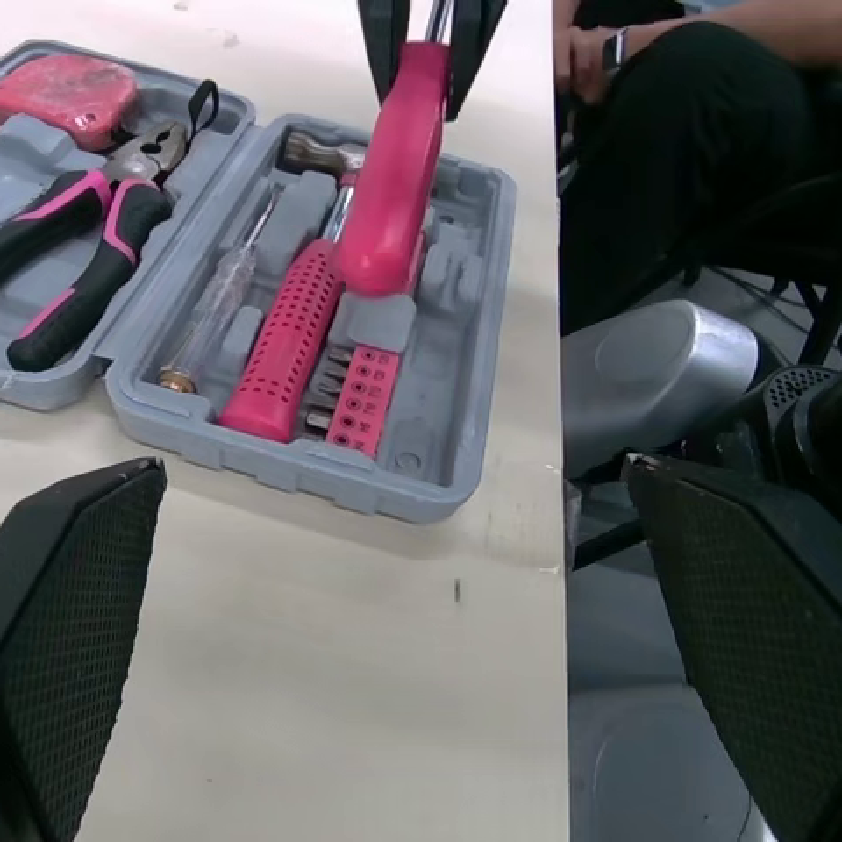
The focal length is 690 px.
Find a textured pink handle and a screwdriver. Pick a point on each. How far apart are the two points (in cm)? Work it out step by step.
Textured pink handle: at (374, 249), depth ≈ 17.7 cm
Screwdriver: at (214, 311), depth ≈ 24.4 cm
Gap across the image ≈ 5.4 cm
Depth gap = 24.4 - 17.7 = 6.7 cm
Total distance = sqrt(gap across the image^2 + depth gap^2) = sqrt(5.4^2 + 6.7^2) = 8.6 cm
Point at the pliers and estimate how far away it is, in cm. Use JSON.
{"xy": [121, 193], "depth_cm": 26.9}
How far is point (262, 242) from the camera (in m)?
0.272
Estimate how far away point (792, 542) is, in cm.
6.7
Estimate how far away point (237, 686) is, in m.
0.181
